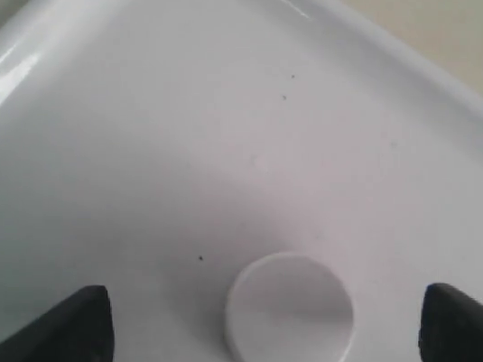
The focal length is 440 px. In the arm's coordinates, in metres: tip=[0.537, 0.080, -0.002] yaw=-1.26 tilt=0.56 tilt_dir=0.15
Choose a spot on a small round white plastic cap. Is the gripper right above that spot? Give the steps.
Small round white plastic cap: pixel (289, 306)
Where the gripper would land: (259, 314)
Offset right in the image: about 0.010 m
Offset up in the image: about 0.003 m
Image right, in the arm's axes = (cos(yaw), sin(yaw)) = (cos(-1.26), sin(-1.26)) = (0.306, -0.952)
Image up, in the arm's axes = (-sin(yaw), cos(yaw)) = (0.952, 0.306)
Move = offset right * image right + offset up * image up = 0.010 * (0.306, -0.952) + 0.003 * (0.952, 0.306) = (0.006, -0.009) m
New position = tip + move = (0.537, 0.080) + (0.006, -0.009) = (0.543, 0.071) m
Length of the move = sqrt(0.006^2 + (-0.009)^2) = 0.011 m
Lined up (within 0.02 m)? 0.011 < 0.02, so yes
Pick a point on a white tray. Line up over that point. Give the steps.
White tray: pixel (171, 130)
Where the gripper would land: (259, 314)
Offset right in the image: about -0.031 m
Offset up in the image: about 0.064 m
Image right, in the arm's axes = (cos(yaw), sin(yaw)) = (cos(-1.26), sin(-1.26)) = (0.306, -0.952)
Image up, in the arm's axes = (-sin(yaw), cos(yaw)) = (0.952, 0.306)
Move = offset right * image right + offset up * image up = -0.031 * (0.306, -0.952) + 0.064 * (0.952, 0.306) = (0.051, 0.049) m
New position = tip + move = (0.537, 0.080) + (0.051, 0.049) = (0.588, 0.129) m
Length of the move = sqrt(0.051^2 + 0.049^2) = 0.071 m
Lined up before moving (within 0.02 m)? 0.071 >= 0.02, so no
